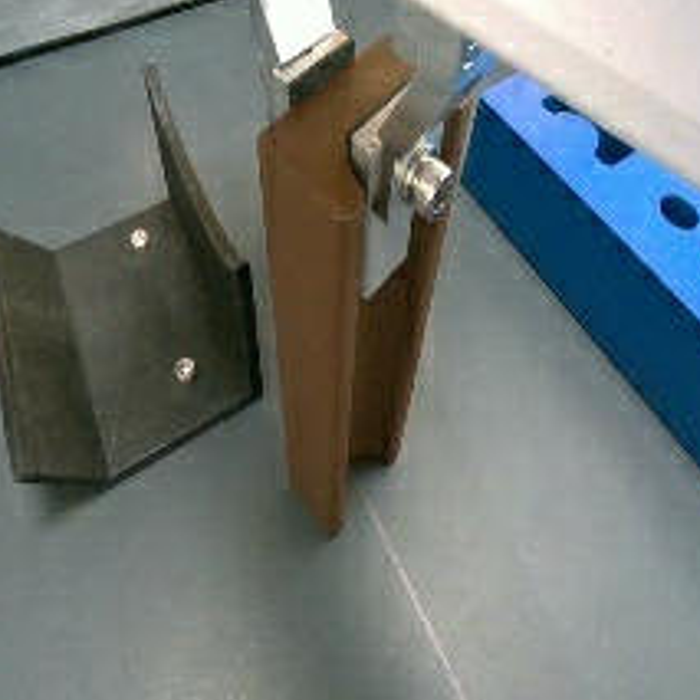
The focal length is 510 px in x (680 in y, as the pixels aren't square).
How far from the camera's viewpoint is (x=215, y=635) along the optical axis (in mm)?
208

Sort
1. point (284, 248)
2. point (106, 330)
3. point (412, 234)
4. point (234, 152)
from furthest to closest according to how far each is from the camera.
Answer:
point (234, 152)
point (106, 330)
point (412, 234)
point (284, 248)

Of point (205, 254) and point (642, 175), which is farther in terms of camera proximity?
point (642, 175)

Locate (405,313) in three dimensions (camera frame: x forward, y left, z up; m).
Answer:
(0.188, -0.020, 0.010)

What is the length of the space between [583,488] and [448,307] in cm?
9.6

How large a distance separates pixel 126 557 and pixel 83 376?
0.241 feet

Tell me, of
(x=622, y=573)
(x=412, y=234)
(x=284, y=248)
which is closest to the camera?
(x=284, y=248)

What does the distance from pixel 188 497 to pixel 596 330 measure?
22.1 centimetres

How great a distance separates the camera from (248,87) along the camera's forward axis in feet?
1.21

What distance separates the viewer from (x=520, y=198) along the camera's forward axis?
29.7cm

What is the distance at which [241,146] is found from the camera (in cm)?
34.0

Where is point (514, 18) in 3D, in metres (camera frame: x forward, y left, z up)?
(0.071, -0.023, 0.034)

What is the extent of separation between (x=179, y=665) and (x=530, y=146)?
254 millimetres

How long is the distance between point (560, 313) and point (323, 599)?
17.7 cm

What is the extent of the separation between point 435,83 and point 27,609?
220mm

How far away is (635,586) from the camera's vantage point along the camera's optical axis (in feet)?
0.75

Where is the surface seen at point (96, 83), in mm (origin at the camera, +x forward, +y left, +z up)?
(361, 186, 147)

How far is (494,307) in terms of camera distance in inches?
11.54

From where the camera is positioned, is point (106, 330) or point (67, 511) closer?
point (67, 511)

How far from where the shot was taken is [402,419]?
23.0 cm

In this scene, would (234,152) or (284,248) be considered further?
(234,152)

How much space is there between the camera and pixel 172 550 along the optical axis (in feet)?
0.73

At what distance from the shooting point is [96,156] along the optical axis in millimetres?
327
